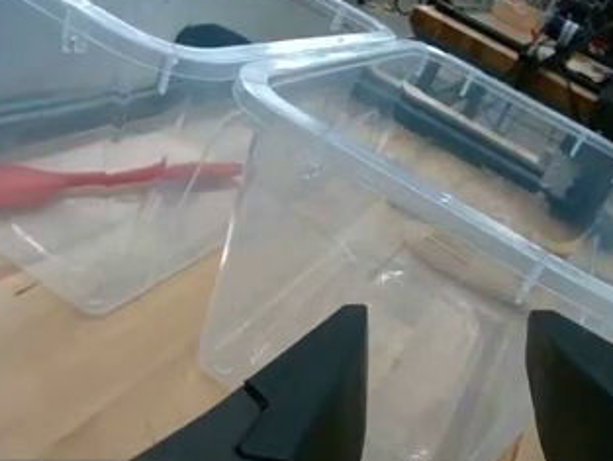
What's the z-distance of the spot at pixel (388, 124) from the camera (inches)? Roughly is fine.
The depth is 18 inches.
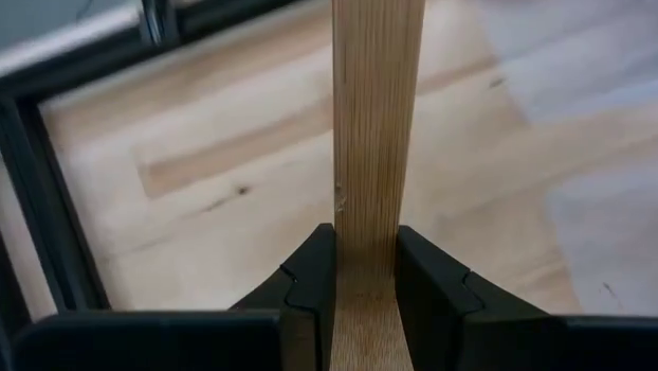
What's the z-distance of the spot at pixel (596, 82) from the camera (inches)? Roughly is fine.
The depth is 10 inches.
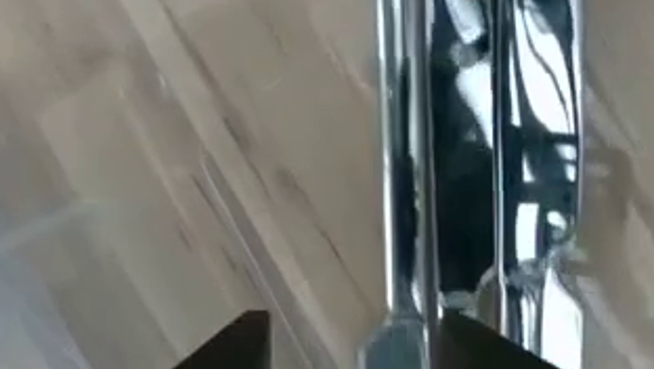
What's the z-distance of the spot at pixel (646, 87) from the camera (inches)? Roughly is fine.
The depth is 7 inches.
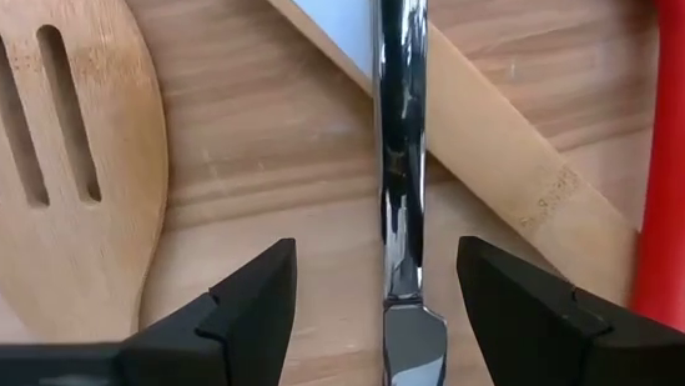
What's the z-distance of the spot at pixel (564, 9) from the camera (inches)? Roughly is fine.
The depth is 4 inches.
